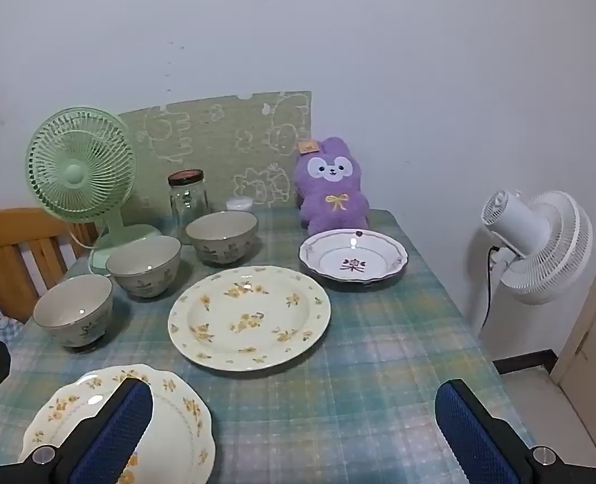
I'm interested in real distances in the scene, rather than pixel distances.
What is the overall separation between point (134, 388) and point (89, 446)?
0.029 meters

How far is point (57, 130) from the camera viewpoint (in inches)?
17.53

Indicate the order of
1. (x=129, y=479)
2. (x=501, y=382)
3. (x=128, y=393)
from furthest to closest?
(x=501, y=382) > (x=129, y=479) > (x=128, y=393)

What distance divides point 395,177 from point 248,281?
1.528 feet

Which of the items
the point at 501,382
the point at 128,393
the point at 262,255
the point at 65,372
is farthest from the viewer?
the point at 262,255

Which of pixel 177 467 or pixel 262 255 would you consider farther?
pixel 262 255

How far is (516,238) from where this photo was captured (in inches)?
25.58

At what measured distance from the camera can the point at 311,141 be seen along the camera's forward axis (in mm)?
712

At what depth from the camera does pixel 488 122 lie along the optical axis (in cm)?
72.0

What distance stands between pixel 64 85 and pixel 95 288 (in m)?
0.544

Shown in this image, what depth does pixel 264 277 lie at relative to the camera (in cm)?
49.3

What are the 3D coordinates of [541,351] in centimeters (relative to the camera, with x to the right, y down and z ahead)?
(104.1, 42.7, 112.4)

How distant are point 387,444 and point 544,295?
571 mm

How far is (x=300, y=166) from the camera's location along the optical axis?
69.1cm

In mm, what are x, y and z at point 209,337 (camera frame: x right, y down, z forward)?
(-111, 118, 405)

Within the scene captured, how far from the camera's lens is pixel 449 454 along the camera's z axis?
251 mm

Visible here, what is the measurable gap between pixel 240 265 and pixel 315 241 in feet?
0.452

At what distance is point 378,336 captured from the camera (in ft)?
1.352

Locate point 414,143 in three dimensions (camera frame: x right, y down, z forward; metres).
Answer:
(0.270, -0.234, 0.744)

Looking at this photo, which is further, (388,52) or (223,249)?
(388,52)

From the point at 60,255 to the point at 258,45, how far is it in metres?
0.741

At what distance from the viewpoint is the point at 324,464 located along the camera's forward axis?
0.258 metres

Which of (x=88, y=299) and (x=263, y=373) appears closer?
(x=263, y=373)
